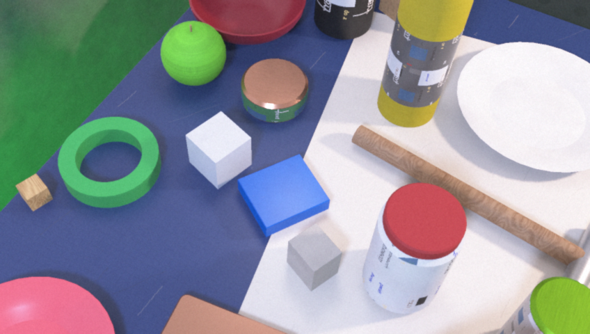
- Please tell me the depth of the surface at (209, 41) as seen from the camera. I need it in cm.
- The surface at (209, 41) sits about 80.0 centimetres away.
- Which is farther from the spot the photo was taken from, the block at (34, 192) or the plate at (530, 104)?
- Probably the plate.
- The hammer at (483, 204) is how far from the camera in cm?
- It's roughly 73.6 centimetres from the lens.
- Please estimate how far the plate at (530, 104) lies from the hammer at (483, 204). I need it in cm.
- Around 19.6 centimetres, point to point.
- Which is further into the scene, the surface at (334, 140) or the surface at (377, 255)?
- The surface at (334, 140) is further.
